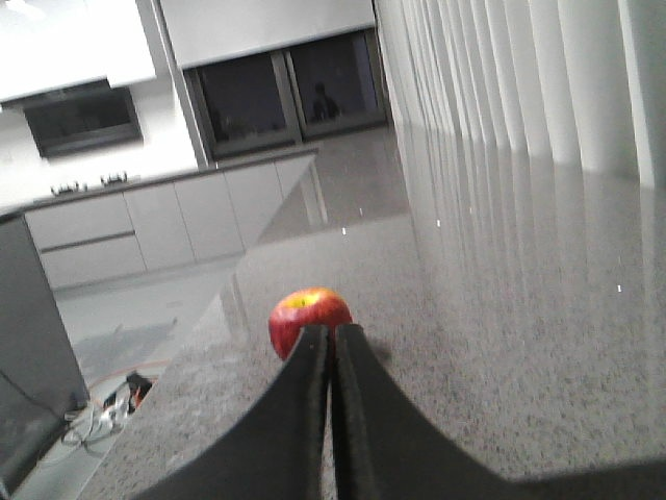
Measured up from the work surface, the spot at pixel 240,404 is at 0.0cm.
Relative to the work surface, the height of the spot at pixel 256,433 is 16.7cm.
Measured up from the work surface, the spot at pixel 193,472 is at 17.1cm.
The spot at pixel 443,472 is 16.3cm above the work surface.
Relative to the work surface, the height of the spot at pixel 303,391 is 16.5cm.
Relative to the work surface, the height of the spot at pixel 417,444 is 16.2cm.
